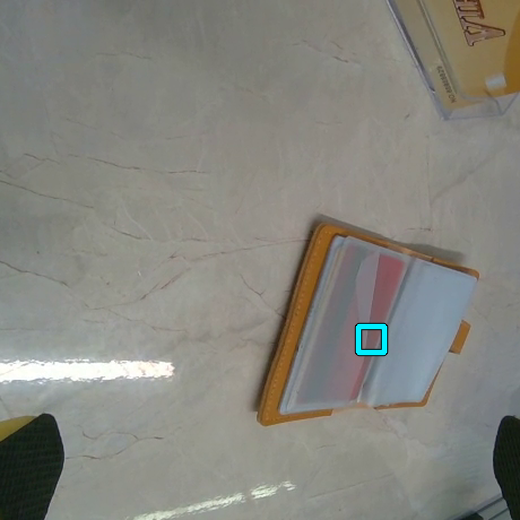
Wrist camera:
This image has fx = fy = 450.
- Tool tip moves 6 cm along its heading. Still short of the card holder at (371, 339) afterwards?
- Yes.
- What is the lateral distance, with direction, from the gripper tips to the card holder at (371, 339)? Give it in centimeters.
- For the card holder at (371, 339): 5.5 cm right.
